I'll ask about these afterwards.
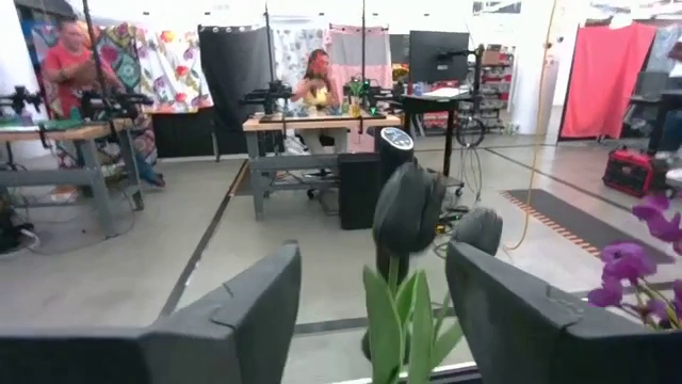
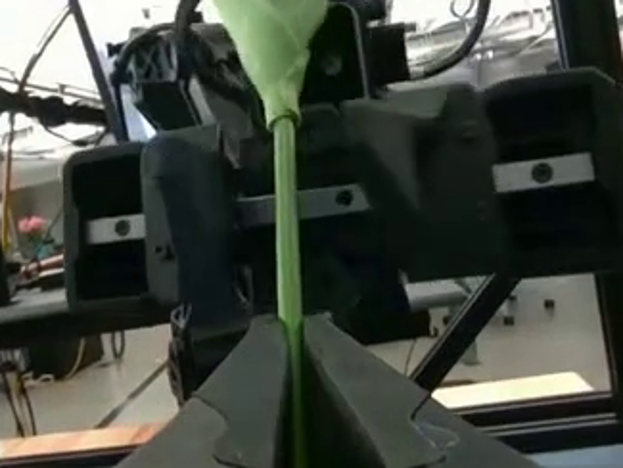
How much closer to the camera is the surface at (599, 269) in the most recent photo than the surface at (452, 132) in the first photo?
3.29 m
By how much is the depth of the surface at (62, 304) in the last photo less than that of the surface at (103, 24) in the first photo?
3.36 m
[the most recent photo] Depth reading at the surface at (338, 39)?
0.23 m
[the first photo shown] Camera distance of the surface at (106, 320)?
1.83 m
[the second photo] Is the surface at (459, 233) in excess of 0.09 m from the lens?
Yep
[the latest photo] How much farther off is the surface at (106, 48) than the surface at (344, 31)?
0.71 m
